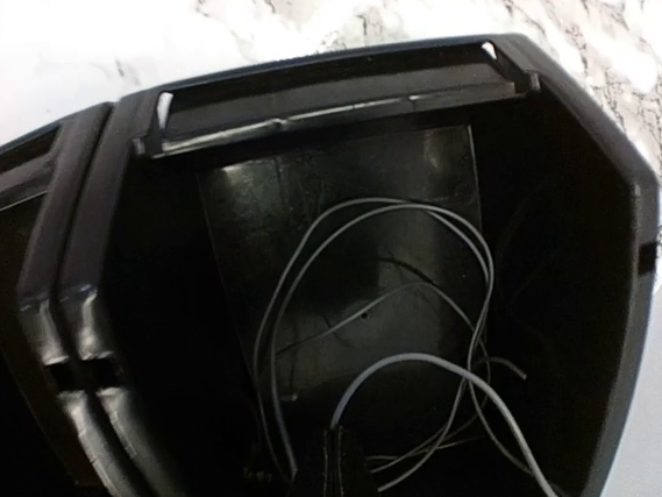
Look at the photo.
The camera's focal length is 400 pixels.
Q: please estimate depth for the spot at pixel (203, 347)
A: 0.109 meters
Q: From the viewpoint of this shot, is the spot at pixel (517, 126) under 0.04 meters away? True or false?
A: False
